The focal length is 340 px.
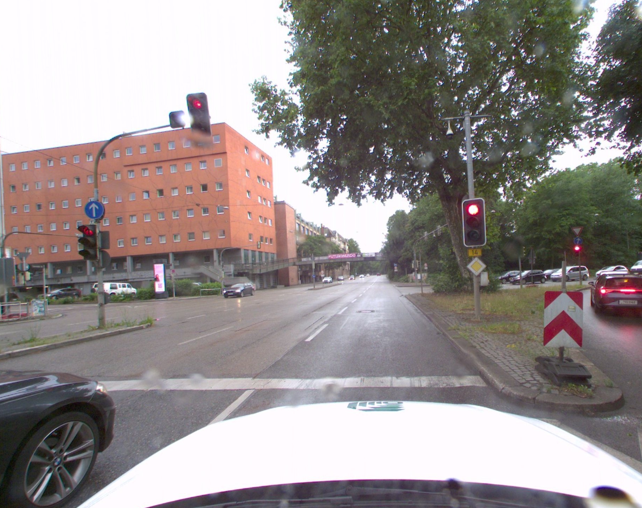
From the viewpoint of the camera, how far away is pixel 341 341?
7868 millimetres

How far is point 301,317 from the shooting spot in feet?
43.5

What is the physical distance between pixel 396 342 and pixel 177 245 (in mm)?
60459

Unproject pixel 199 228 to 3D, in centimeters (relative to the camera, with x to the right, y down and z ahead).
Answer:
(-1982, -410, 6121)

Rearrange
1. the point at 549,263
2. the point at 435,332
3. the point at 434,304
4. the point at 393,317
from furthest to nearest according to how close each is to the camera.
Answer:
the point at 549,263 → the point at 434,304 → the point at 393,317 → the point at 435,332

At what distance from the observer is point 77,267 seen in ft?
239

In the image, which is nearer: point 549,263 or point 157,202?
point 549,263

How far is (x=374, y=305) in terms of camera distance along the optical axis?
16.9 m

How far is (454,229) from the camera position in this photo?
2147cm

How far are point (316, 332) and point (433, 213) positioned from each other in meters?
46.3

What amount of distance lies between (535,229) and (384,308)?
51523 millimetres

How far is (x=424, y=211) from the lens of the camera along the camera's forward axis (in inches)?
2264

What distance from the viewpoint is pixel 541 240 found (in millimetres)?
53390

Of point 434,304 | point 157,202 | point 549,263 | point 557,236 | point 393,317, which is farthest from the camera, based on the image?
point 157,202

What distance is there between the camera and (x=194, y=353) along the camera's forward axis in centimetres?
740

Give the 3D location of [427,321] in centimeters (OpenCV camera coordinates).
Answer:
(336, 209, 1020)

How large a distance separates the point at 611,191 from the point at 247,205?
2448 inches

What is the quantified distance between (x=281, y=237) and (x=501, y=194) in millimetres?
62461

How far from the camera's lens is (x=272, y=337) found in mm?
8938

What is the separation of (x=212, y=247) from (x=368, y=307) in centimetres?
4891

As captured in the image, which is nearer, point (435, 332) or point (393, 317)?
point (435, 332)

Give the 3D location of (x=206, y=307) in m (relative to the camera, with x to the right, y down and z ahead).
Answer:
(-6.99, 3.38, 22.69)

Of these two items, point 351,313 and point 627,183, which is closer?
point 351,313
